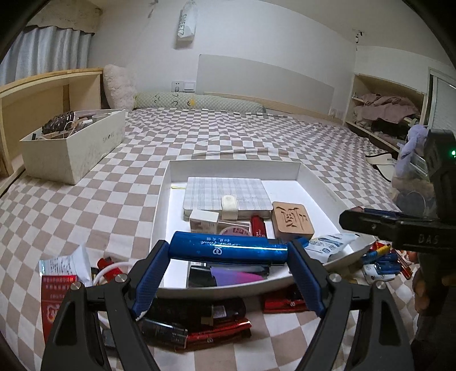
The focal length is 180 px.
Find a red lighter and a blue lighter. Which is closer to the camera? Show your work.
Red lighter: at (258, 225), depth ~ 26.1 cm
Blue lighter: at (228, 248), depth ~ 11.1 cm
Depths: 11.1 < 26.1
Closer: blue lighter
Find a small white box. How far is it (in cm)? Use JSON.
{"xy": [203, 221], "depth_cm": 23.7}
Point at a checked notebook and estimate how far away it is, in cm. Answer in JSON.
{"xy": [225, 192], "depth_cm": 31.1}
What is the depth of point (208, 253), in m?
0.110
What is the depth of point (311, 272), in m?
0.076
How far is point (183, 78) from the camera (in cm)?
100.6
